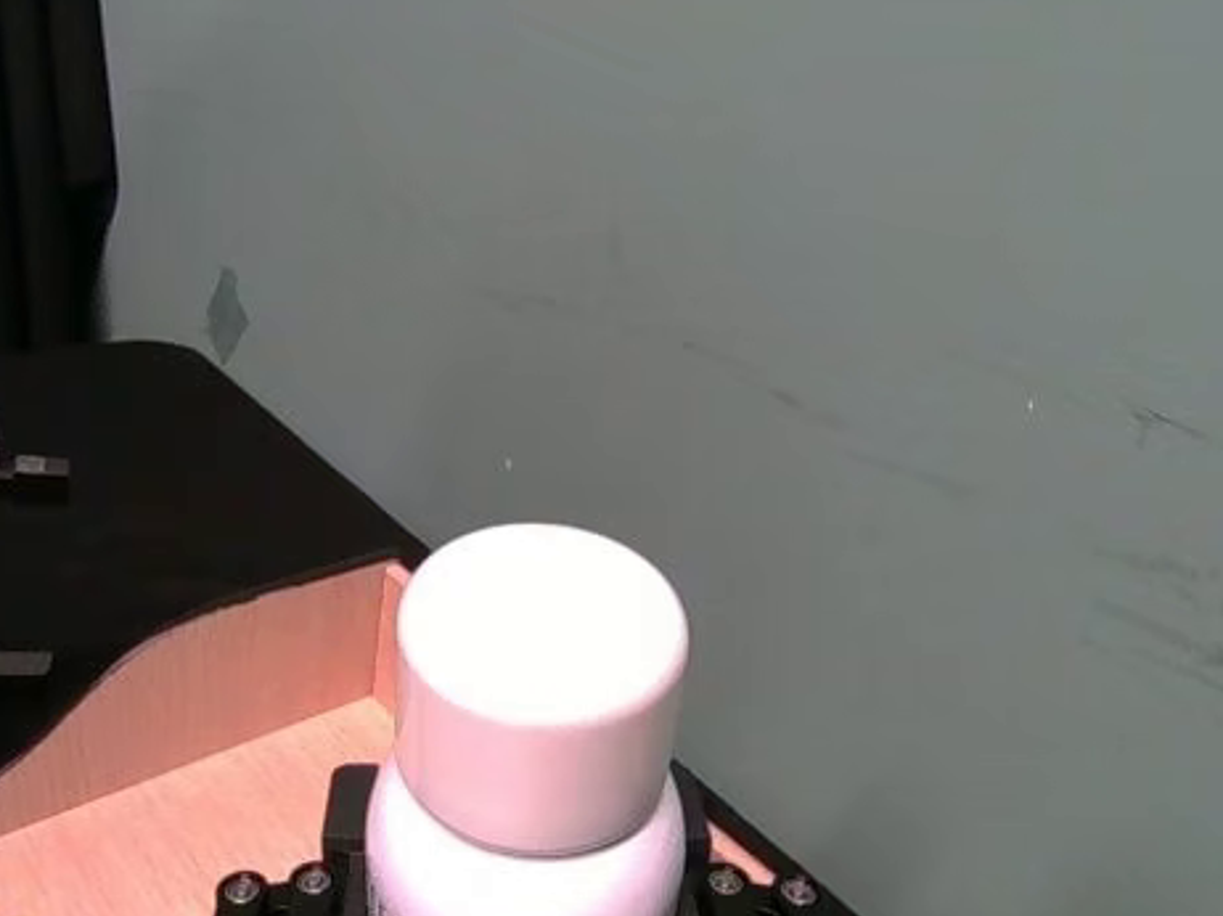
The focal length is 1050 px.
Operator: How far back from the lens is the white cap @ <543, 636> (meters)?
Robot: About 0.119 meters.
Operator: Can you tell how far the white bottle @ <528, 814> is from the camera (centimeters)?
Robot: About 11.6 centimeters.
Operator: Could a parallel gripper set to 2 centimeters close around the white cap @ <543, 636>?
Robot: Nope.
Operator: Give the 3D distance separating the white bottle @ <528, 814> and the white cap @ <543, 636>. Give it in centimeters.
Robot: About 2.0 centimeters.
